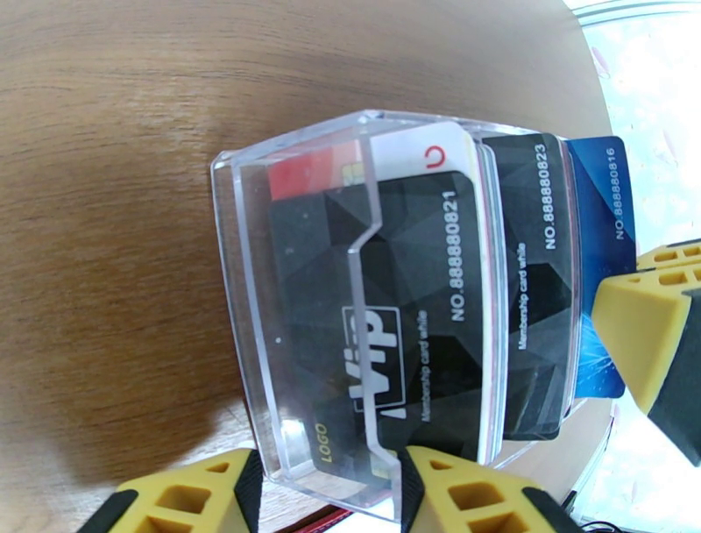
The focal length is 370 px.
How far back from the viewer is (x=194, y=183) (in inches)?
3.59

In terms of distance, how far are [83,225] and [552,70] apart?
12.89 inches

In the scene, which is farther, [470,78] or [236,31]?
[470,78]

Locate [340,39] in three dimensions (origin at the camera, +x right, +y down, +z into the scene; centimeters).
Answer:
(0.2, -8.6, 11.4)

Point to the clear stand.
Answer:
(232,263)

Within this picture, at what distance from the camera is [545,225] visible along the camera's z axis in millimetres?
81

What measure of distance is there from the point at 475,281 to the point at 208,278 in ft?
0.221

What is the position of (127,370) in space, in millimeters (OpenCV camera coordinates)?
(-55, 25, 83)

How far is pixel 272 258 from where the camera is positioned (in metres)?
0.091

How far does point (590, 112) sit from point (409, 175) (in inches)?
14.78

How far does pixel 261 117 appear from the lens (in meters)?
0.100

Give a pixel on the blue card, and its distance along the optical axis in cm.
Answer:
(600, 253), 9.5 cm

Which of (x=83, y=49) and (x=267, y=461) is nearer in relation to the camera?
(x=83, y=49)

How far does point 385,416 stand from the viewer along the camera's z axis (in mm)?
80

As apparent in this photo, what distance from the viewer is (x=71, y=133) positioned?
7.0 cm

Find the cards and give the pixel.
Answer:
(411, 298)

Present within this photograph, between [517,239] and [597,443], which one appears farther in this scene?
[597,443]

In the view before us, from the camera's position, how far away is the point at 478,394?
7.0 centimetres

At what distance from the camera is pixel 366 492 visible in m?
0.085

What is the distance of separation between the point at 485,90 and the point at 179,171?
0.157 meters
